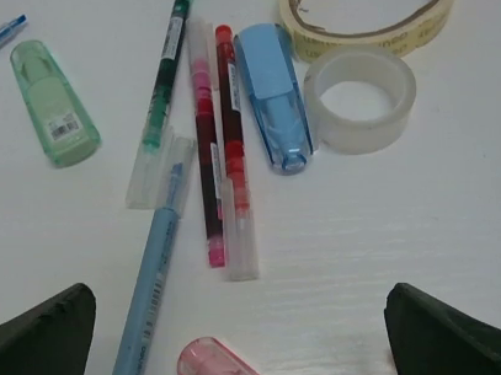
Reading the image from its right edge, does the red pen at pixel (235,194) come later than the grey-white tape roll at pixel (372,65)?
Answer:
yes
Turned upside down by a half turn, would the image show the green pen at pixel (145,178) in its left half?
Answer:
no
Which horizontal direction in the image must a gripper holding the grey-white tape roll at pixel (372,65) go to deliver it to the green pen at pixel (145,178), left or right?
Answer:
left
